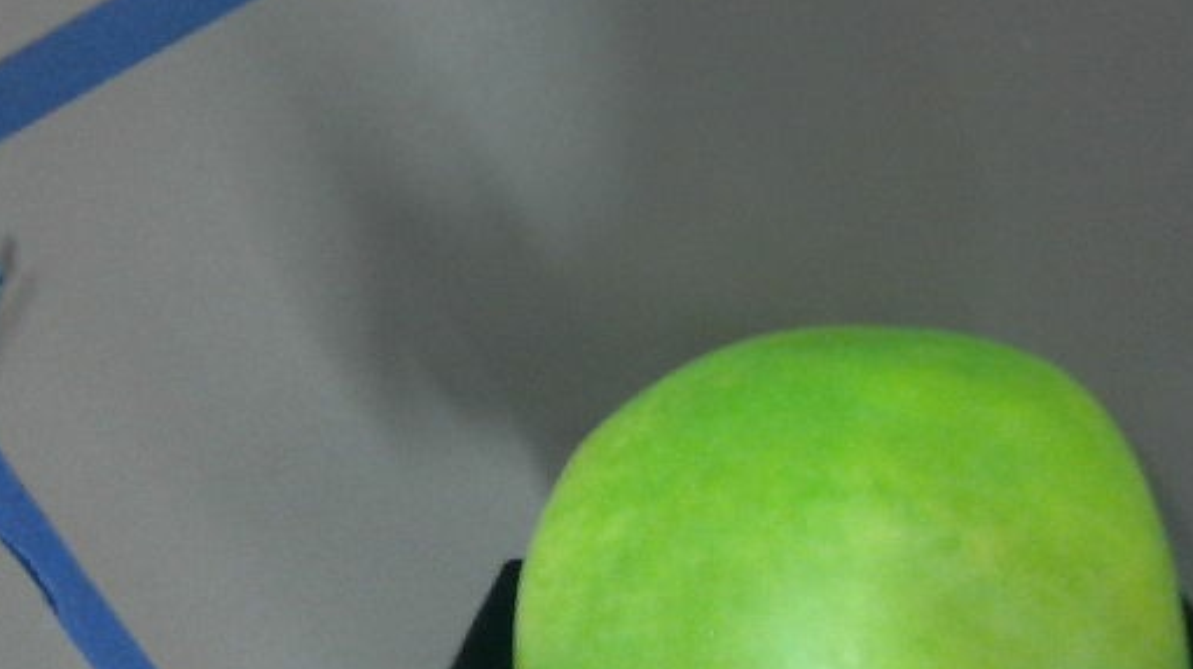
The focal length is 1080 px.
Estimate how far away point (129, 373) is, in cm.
16.8
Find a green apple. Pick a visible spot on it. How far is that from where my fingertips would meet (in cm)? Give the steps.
Where the fingertips would meet: at (822, 596), depth: about 16.0 cm
Green apple: at (850, 543), depth: about 11.5 cm
Ahead = object depth - fingertip depth = 11.5 - 16.0 = -4.5 cm
Right of the fingertips: about -0.1 cm
Down from the fingertips: about -2.2 cm
Total distance = sqrt(ahead^2 + right^2 + down^2) = sqrt((-4.5)^2 + (-0.1)^2 + (-2.2)^2) = 5.0 cm
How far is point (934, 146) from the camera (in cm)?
15.5
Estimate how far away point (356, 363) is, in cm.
16.6
